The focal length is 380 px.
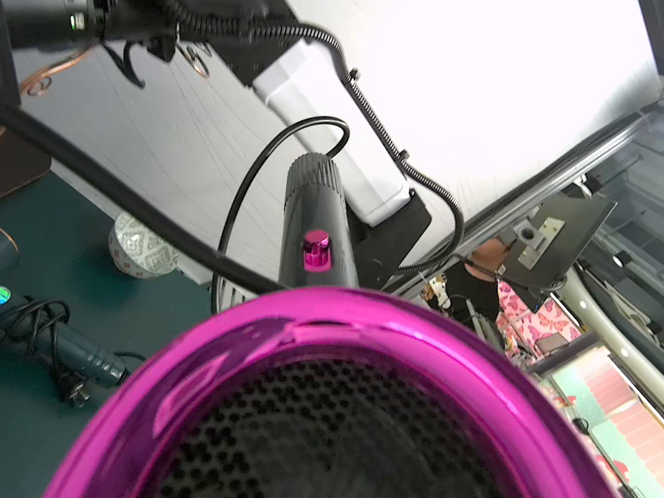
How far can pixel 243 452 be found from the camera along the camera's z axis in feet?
0.209

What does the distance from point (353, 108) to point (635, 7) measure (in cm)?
68.3

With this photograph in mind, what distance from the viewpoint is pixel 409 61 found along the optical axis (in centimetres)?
63.7

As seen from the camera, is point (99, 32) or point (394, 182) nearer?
point (99, 32)

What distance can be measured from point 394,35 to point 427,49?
0.064 metres

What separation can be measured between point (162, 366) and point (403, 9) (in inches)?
26.40

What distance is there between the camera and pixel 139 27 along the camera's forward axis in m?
0.213

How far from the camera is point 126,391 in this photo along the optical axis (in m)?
0.062

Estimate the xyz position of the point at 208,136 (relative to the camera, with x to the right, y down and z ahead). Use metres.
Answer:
(-0.222, -0.192, 0.661)

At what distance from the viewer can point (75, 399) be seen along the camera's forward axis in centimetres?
45.3

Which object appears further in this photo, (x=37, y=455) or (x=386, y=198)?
(x=37, y=455)

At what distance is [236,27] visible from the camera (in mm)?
223

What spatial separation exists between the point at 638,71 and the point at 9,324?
1046 millimetres

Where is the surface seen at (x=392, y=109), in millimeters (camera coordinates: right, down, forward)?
(110, -243, 679)

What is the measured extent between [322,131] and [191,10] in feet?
0.411

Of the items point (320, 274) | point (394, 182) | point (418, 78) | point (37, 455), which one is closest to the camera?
point (320, 274)

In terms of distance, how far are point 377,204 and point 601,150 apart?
0.647m

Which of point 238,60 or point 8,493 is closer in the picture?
point 238,60

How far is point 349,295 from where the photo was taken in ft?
0.229

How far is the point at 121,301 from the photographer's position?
0.583 metres

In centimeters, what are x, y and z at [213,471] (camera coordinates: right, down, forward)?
(-1.8, 3.2, 6.2)

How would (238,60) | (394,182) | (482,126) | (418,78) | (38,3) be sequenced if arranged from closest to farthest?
(38,3) < (238,60) < (394,182) < (418,78) < (482,126)

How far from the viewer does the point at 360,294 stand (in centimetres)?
7.1
